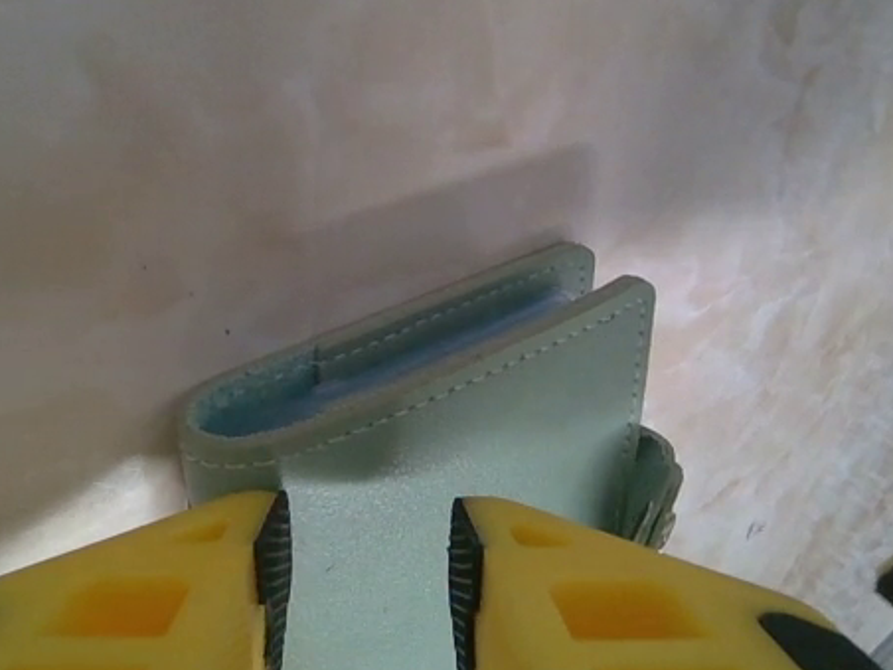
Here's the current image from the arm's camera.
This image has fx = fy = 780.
Per the end effector's camera, does it need to go up or down to point at the card holder at 437,400?
up
Estimate depth: the card holder at 437,400. Give it in meters. Number only.
0.099
Relative to my fingertips, how far to the side is the card holder at 437,400? Give it in meters. Number only. Positive means right.
0.008
